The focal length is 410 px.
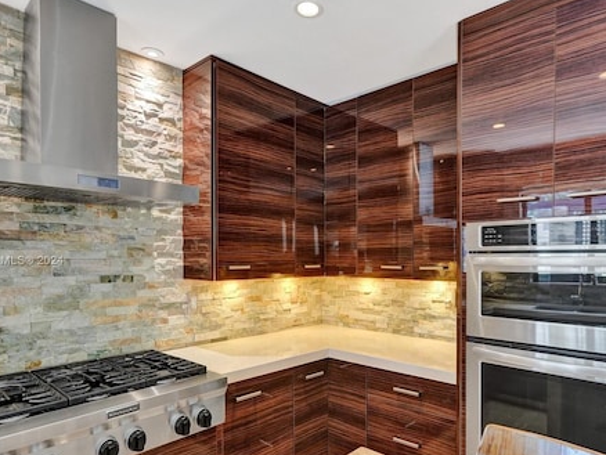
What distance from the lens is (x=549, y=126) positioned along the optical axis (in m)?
1.66

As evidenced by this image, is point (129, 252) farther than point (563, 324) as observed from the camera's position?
Yes

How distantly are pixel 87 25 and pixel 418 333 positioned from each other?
247 cm

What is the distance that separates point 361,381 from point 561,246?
1.28 meters

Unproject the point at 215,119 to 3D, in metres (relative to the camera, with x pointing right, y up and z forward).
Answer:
(-0.47, 0.58, 2.32)

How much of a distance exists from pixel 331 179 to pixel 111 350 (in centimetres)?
173

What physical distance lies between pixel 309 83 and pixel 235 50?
550mm

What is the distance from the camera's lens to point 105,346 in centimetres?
211

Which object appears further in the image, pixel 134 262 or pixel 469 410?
pixel 134 262

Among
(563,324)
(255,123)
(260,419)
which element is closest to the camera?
(563,324)

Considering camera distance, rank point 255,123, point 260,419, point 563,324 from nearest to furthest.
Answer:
1. point 563,324
2. point 260,419
3. point 255,123

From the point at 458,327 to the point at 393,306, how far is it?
1.02 m

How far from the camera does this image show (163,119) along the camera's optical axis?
245cm

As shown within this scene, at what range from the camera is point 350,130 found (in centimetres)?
285

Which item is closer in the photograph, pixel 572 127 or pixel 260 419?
pixel 572 127

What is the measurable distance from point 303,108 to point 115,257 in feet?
4.99

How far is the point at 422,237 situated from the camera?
7.86 feet

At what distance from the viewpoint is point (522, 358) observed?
1.62m

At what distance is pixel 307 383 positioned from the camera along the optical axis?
231 cm

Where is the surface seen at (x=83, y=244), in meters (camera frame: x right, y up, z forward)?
(-1.07, -0.09, 2.08)

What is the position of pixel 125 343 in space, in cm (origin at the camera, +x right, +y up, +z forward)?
(-93, -62, 218)

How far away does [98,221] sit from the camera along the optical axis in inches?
84.3

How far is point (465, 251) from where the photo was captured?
184 centimetres
